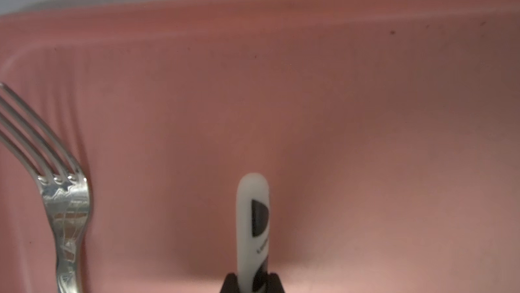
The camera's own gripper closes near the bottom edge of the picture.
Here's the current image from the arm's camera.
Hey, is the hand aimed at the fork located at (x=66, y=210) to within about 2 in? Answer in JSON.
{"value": false}
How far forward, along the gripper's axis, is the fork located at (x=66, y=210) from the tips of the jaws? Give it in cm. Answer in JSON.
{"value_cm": 2.2}
